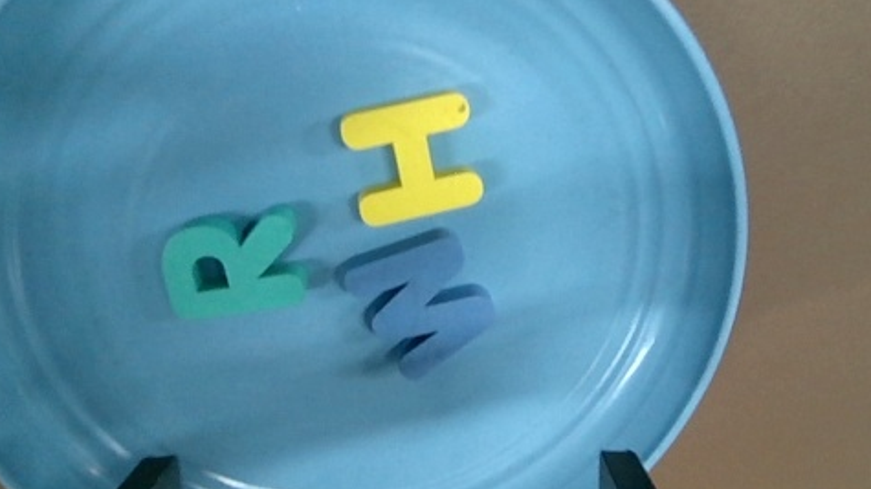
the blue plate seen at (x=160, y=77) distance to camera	16.7 cm
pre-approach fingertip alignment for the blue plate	left by 5.5 cm / up by 8.9 cm
